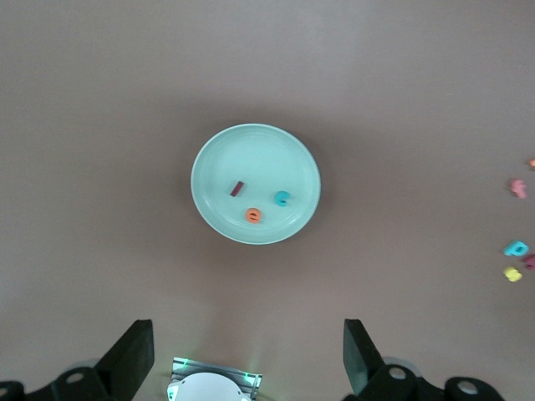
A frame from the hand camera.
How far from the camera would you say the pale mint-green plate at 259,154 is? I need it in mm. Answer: 497
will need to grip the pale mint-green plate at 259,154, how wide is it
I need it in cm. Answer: 19.6
